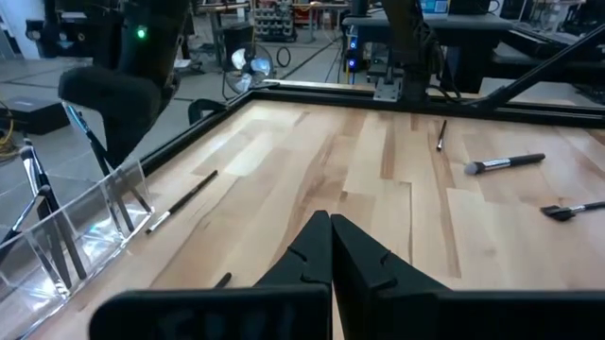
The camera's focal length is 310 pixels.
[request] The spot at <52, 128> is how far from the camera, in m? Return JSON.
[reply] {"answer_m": 2.615}
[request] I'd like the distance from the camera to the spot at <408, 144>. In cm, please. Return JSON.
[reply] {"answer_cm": 51.9}
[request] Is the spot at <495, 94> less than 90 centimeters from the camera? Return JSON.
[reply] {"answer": true}
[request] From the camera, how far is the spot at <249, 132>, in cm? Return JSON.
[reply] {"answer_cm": 56.4}
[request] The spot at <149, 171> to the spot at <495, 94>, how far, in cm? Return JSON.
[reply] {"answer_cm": 63.9}
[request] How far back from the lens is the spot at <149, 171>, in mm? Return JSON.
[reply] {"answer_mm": 438}
